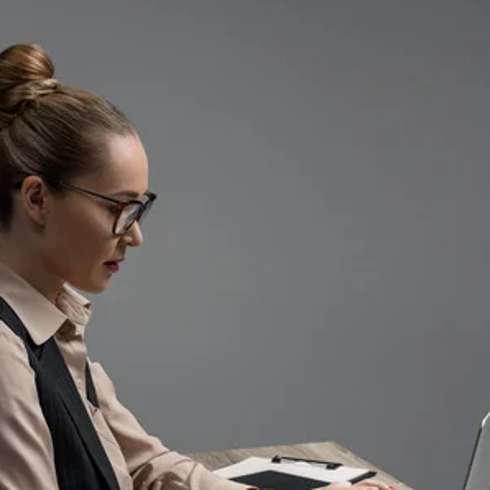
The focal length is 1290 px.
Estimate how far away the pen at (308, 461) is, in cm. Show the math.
Edge pixels: (271, 458), (342, 466)
Physical span across the line of sight ~ 13.1 cm
Apparent span = sqrt((342 - 271)**2 + (466 - 458)**2) = 71 px
Distance = focal length * physical span / apparent span = 1290 * 13.1 / 71 = 238.0 cm
